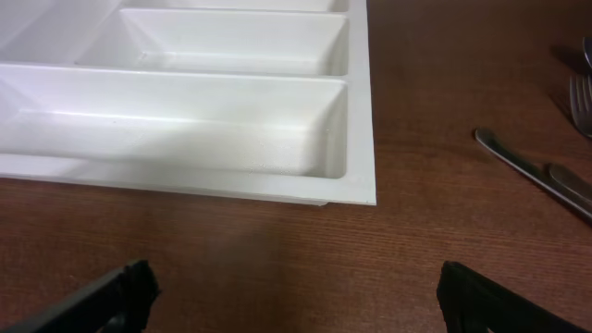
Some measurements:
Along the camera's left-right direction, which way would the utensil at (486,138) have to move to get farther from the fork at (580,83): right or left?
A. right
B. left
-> B
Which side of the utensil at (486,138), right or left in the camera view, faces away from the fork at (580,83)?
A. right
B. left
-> B
